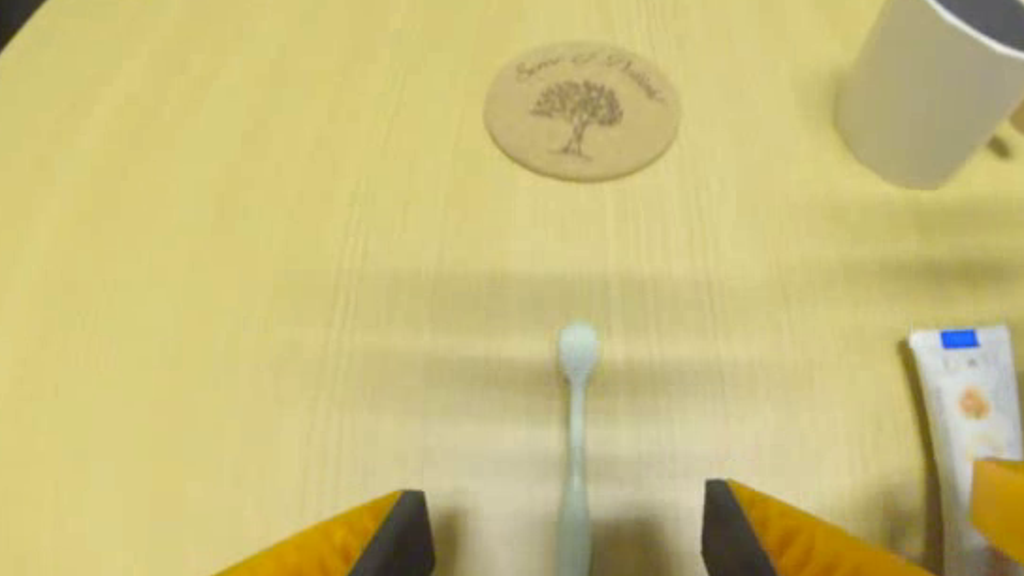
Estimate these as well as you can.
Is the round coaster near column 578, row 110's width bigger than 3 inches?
yep
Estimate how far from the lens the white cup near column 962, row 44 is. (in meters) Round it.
around 0.19 meters
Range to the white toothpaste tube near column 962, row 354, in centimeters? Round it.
around 20 centimeters
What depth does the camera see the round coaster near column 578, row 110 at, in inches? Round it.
around 11 inches
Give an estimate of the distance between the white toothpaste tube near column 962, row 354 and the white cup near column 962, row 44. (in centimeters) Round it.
around 14 centimeters
